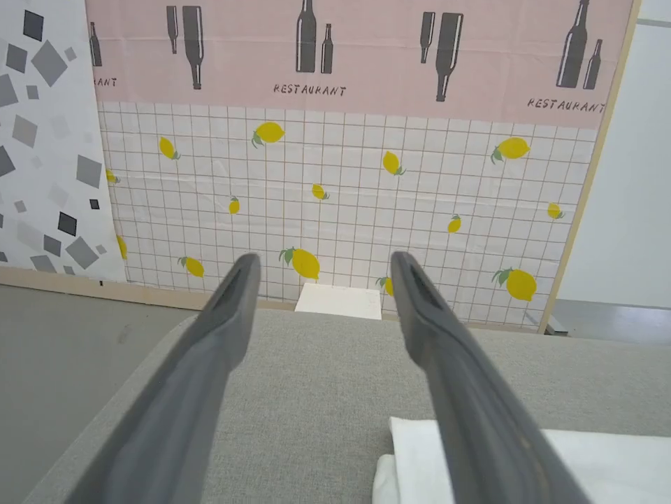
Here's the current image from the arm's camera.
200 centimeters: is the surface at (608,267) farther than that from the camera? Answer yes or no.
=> No
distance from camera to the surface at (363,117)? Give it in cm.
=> 83.6 centimeters
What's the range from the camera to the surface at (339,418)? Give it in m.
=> 0.320 meters
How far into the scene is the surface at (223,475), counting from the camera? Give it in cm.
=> 26.5 centimeters
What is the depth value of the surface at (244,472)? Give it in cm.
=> 26.9 centimeters
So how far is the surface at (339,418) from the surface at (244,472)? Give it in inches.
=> 3.7 inches
